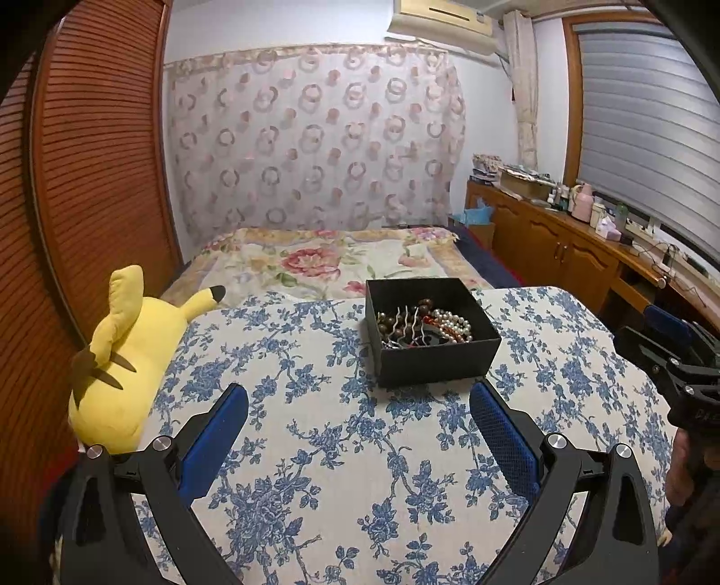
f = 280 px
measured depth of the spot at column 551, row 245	1.31 m
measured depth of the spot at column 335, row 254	1.24 m
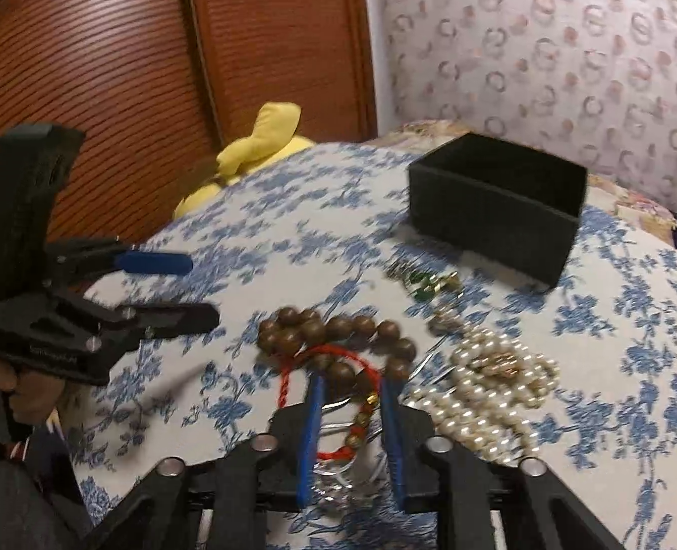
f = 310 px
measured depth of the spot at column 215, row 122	0.80 m
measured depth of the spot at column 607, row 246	0.21 m
